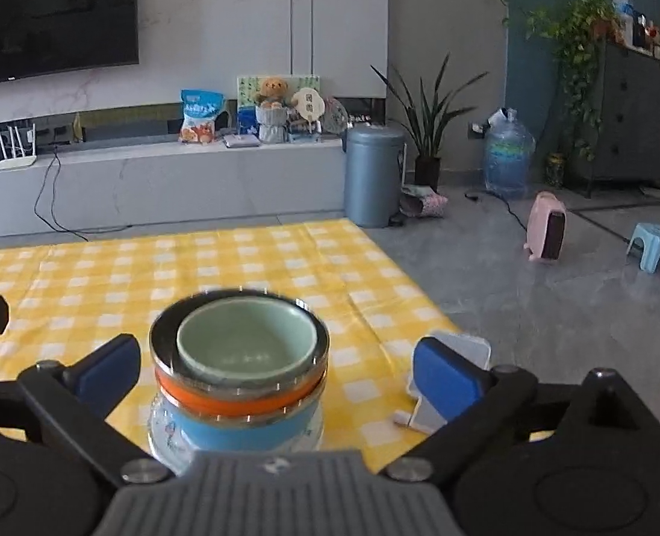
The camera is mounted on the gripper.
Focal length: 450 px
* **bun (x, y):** can't see any bun
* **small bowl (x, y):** column 247, row 346
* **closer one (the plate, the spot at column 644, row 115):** plate
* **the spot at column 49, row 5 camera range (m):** 1.35
